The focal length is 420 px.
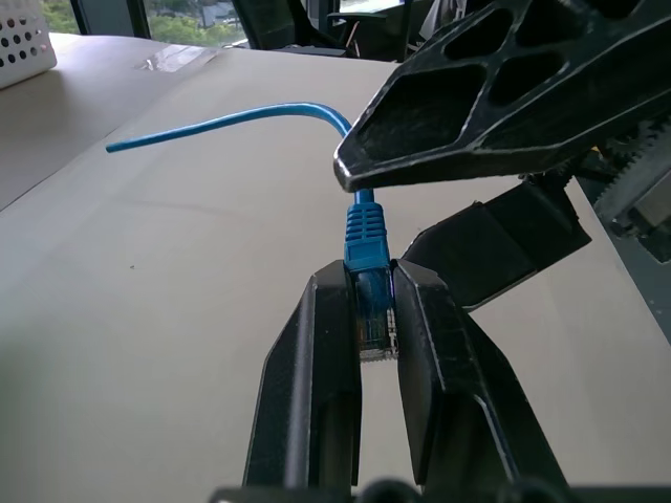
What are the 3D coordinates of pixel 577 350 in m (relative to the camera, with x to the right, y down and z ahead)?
(0.114, 0.046, 0.192)

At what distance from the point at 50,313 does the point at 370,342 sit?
0.596 ft

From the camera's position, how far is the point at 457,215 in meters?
0.130

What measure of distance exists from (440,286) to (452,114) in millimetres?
32

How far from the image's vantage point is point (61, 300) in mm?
204

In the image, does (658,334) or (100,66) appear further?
(100,66)

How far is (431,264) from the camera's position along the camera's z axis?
0.121 metres

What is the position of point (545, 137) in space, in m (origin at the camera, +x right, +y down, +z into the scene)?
(0.033, -0.018, 0.064)

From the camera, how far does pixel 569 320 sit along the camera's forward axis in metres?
0.207

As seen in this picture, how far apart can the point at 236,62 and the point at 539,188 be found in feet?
1.646

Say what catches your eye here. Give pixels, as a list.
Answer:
- blue cable (364, 225)

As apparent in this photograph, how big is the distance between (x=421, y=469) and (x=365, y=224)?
58 mm

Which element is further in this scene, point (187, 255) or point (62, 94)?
point (62, 94)

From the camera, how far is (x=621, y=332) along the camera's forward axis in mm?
202

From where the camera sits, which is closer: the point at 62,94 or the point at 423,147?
the point at 423,147

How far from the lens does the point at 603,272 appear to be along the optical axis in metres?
0.235

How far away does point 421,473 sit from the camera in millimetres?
68

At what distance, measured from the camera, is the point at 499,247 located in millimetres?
123
